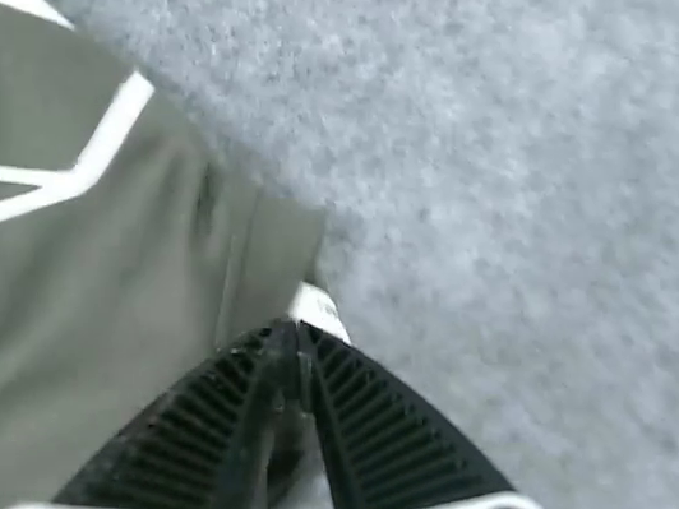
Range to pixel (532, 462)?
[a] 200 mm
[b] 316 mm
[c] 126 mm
a
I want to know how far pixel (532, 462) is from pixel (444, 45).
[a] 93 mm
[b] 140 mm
b
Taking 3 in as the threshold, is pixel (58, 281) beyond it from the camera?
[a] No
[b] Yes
b
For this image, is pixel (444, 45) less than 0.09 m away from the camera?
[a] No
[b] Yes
a
